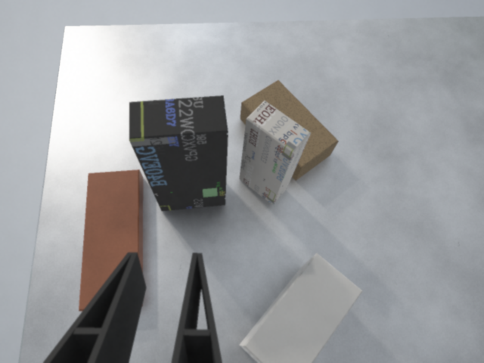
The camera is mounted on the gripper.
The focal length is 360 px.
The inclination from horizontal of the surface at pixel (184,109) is 0°.
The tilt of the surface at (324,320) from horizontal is 0°.
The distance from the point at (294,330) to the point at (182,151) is 0.111m.
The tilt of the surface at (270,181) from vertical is 0°.
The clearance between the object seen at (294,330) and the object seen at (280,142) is 0.048m.
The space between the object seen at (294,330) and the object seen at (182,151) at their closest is 0.069m.
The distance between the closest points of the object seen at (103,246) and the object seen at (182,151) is 0.013m.
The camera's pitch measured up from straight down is 24°.
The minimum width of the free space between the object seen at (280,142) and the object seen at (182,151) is 0.012m.
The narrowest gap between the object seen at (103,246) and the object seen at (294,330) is 0.066m.
